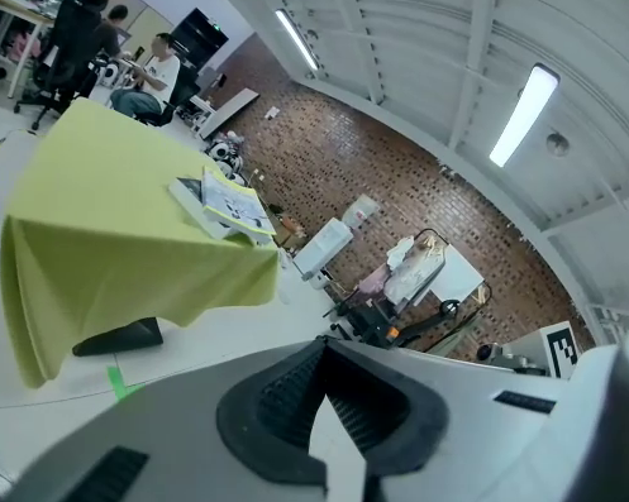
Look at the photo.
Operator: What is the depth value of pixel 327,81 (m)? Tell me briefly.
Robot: Looks like 3.17 meters.
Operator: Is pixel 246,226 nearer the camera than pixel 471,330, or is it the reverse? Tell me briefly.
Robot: Looks like pixel 246,226.
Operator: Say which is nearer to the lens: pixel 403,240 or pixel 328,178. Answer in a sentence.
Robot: That's pixel 403,240.
